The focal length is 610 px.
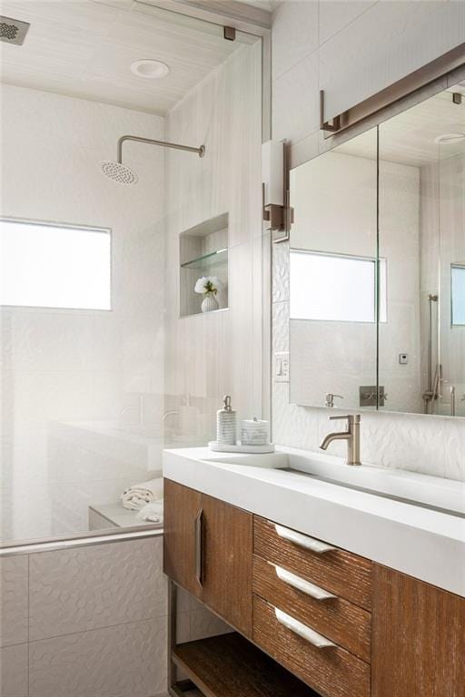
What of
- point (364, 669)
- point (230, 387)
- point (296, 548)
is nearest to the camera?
point (364, 669)

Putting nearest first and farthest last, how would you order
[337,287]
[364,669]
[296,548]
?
[364,669]
[296,548]
[337,287]

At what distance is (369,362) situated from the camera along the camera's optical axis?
5.98ft

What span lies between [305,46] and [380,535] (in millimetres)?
1787

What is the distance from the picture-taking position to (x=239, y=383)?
7.80 feet

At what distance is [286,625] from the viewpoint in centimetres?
146

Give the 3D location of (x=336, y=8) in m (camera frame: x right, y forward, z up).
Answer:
(0.35, 2.04, 1.14)

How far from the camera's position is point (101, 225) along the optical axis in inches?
83.7

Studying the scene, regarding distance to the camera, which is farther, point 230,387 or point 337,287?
point 230,387

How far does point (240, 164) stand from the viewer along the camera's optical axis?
2.39m

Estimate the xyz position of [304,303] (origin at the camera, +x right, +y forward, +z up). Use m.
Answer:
(0.26, 2.15, 0.16)

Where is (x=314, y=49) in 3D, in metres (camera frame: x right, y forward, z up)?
(0.29, 2.16, 1.06)

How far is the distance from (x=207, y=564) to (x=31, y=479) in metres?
0.63

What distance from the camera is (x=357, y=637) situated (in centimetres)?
124

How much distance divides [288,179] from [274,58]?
0.55m

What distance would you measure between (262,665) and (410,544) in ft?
3.71

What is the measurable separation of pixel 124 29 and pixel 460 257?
1.48 metres

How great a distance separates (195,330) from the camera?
229cm

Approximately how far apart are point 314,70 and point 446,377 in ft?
4.09

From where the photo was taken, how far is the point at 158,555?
2230mm

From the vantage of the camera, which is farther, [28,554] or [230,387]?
[230,387]

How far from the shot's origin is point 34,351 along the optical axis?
2.00 m

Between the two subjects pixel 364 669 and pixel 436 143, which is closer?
pixel 364 669
